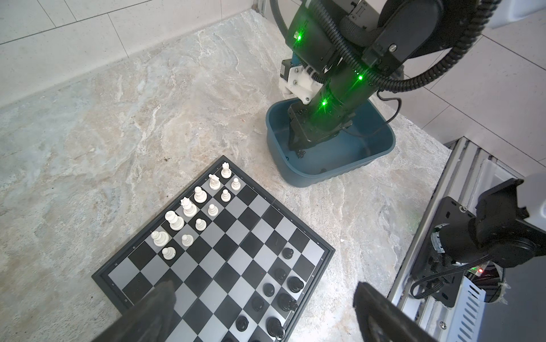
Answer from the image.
### If the robot picked up the blue tray near (344, 153), would it need to carry it left or right to reach the board near (219, 272)?
A) left
B) right
A

### In the photo, do the fingertips sit to the right or to the left of the black chessman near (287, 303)?
A) right
B) left
B

### Does moving the board near (219, 272) to where the blue tray near (344, 153) is mean moving it farther from the camera or closer to the camera?
A) closer
B) farther
B

### The blue tray near (344, 153) is the destination. Which way should the pawn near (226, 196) be pushed: left or right?
A) left
B) right
B

### Compared with the blue tray near (344, 153), is the black chessman farther from the camera or closer to it?
A) closer
B) farther
A

